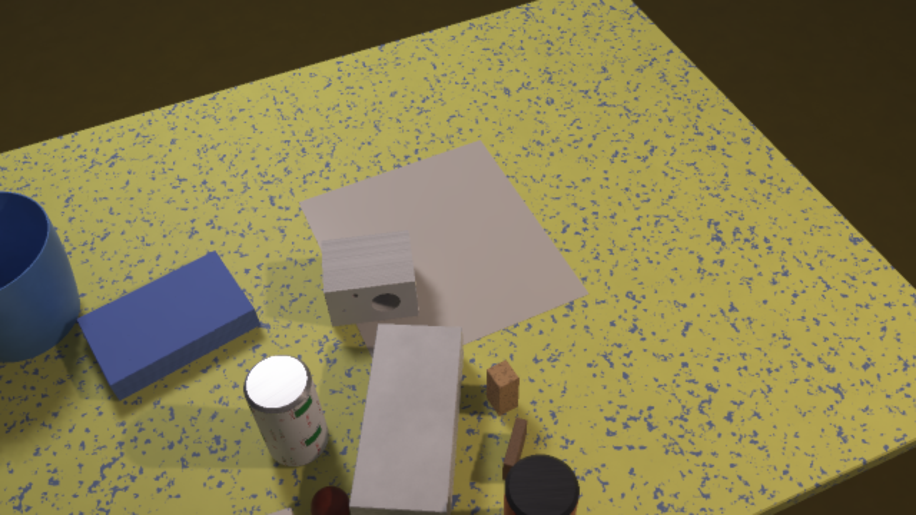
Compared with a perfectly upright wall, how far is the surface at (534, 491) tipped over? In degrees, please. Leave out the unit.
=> 90
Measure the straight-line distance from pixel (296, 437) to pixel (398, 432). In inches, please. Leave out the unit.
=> 4.0
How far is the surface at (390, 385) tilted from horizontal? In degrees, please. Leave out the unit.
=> 0
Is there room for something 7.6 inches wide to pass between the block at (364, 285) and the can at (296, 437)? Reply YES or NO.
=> NO
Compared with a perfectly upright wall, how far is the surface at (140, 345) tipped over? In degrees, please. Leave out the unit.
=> 90
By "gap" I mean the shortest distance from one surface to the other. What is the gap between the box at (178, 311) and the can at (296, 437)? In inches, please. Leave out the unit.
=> 5.0
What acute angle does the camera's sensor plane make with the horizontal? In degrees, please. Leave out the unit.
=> 39
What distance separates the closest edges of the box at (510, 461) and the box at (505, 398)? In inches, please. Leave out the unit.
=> 1.0
